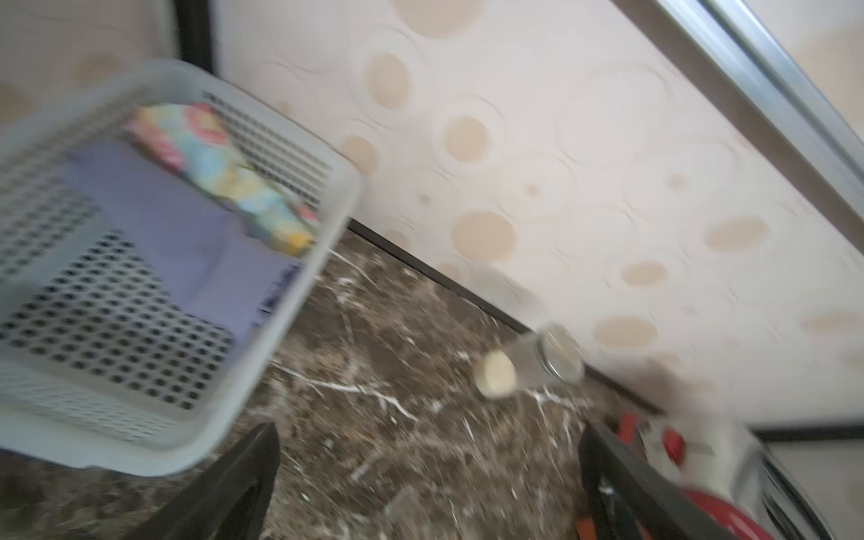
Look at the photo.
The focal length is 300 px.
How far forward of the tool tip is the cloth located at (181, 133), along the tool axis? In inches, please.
11.7
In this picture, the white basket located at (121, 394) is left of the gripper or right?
left
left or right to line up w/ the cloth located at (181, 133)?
left
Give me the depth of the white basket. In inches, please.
11.2
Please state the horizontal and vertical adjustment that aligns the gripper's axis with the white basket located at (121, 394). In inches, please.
left by 11.3; down by 5.5
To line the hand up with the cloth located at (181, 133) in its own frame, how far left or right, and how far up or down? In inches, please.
left by 10.7; up by 2.5
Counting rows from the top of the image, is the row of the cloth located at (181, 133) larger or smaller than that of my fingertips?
smaller
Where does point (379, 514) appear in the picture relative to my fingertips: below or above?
below
